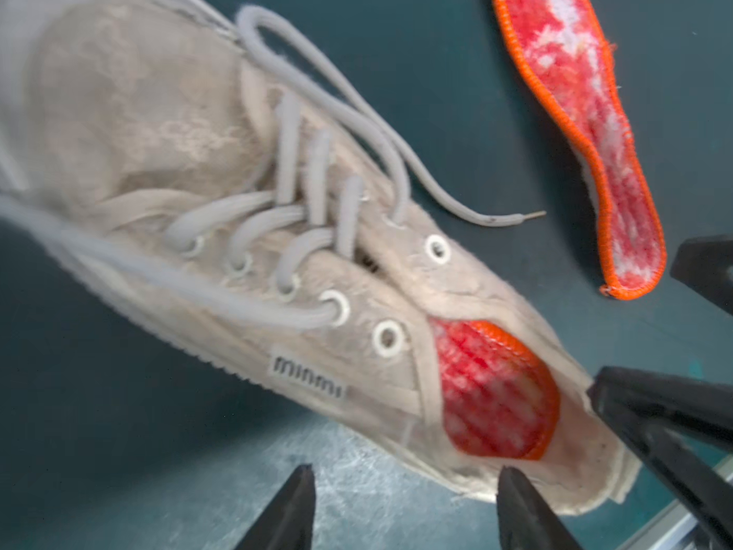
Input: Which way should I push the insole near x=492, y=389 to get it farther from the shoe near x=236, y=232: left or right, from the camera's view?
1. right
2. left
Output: 1
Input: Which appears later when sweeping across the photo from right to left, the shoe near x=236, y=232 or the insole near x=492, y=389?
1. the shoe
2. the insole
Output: 1
